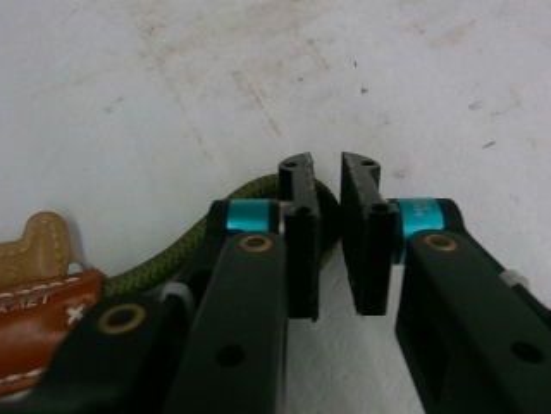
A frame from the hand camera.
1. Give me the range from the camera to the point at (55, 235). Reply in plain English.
10.2 centimeters.
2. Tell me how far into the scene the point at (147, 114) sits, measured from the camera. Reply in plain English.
About 12.2 centimeters.
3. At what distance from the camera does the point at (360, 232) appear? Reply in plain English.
Looks like 8.1 centimeters.
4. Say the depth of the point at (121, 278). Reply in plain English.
It's 9.1 centimeters away.
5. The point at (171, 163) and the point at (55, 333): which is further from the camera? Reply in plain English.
Probably the point at (171, 163).
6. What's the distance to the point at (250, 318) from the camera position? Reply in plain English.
I'd estimate 5.4 centimeters.
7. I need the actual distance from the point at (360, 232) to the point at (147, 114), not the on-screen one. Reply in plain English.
My estimate is 8.1 centimeters.
